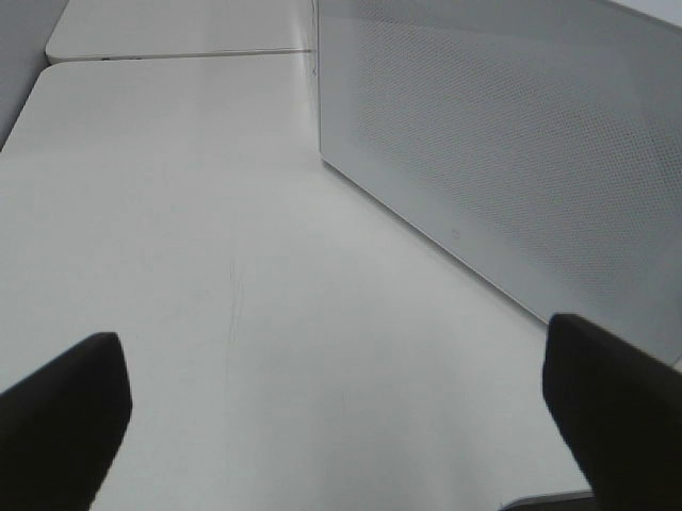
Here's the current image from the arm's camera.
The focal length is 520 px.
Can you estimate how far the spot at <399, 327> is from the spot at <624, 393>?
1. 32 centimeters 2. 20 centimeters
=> 1.
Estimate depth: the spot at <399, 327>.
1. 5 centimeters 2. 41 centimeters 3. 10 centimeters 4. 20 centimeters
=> 2.
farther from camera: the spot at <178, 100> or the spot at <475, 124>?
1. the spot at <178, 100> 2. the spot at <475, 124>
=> 1.
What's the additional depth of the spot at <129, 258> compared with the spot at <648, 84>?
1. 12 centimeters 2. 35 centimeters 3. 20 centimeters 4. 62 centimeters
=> 3.
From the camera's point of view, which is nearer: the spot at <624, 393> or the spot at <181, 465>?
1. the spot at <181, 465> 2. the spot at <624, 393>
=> 2.
